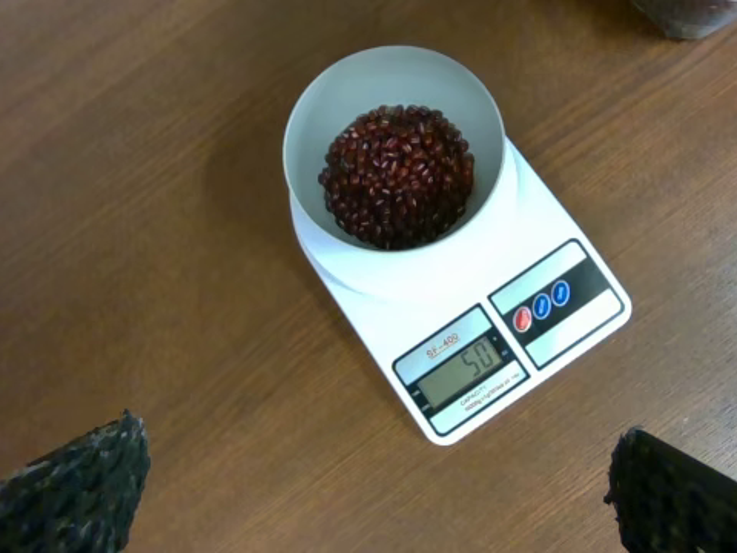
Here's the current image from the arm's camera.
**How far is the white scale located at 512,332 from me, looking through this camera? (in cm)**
Roughly 30.7cm from the viewpoint.

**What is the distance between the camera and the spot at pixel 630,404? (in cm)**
Roughly 30.7cm.

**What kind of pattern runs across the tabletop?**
It has a streaky wood grain with darker and lighter brown lines.

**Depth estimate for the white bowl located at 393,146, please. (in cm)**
About 29.8cm from the camera.

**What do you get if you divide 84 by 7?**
12

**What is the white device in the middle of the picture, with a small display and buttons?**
a digital kitchen scale

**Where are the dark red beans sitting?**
in the white bowl

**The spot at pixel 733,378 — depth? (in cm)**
30.2cm.

